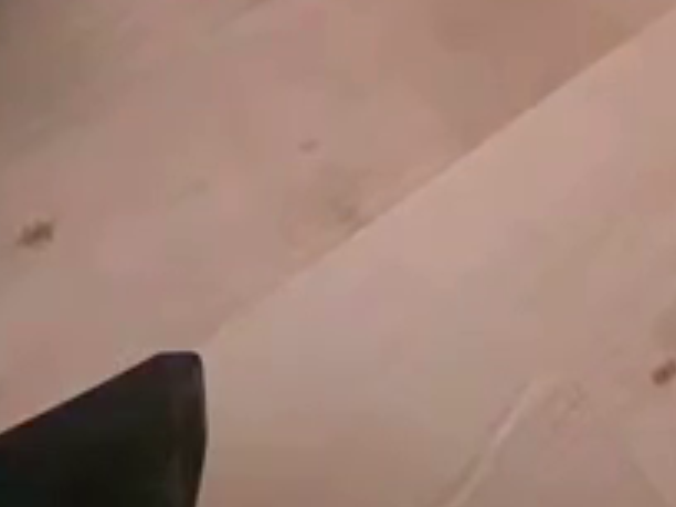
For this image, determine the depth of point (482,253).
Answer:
20.3 centimetres
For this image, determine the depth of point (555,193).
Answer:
20.6 centimetres
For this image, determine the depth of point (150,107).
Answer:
20.5 centimetres
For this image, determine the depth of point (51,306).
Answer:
19.6 centimetres
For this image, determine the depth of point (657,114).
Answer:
21.1 centimetres
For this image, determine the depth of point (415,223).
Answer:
20.3 centimetres
